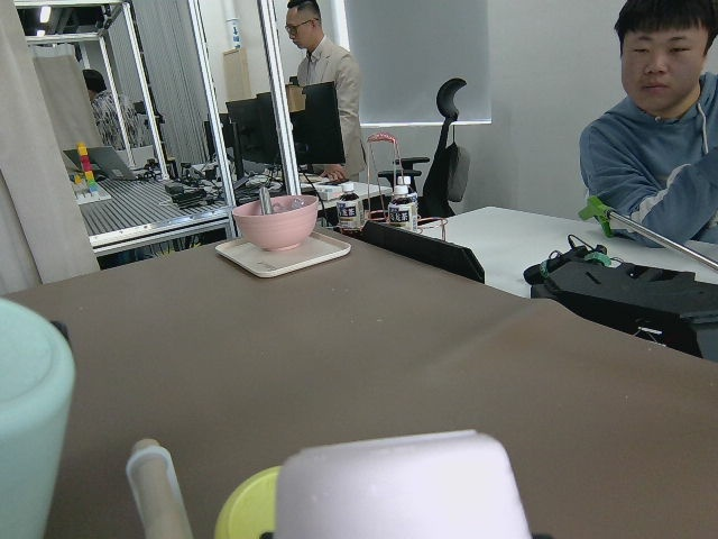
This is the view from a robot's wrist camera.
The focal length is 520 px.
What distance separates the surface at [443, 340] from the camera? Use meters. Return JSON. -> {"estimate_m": 0.690}
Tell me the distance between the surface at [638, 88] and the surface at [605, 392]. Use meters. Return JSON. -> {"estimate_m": 0.859}
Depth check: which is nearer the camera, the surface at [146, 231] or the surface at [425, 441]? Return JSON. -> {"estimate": "surface at [425, 441]"}
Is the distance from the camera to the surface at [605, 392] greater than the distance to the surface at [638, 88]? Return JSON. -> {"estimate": false}
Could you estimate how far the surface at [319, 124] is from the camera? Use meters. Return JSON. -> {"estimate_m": 2.143}
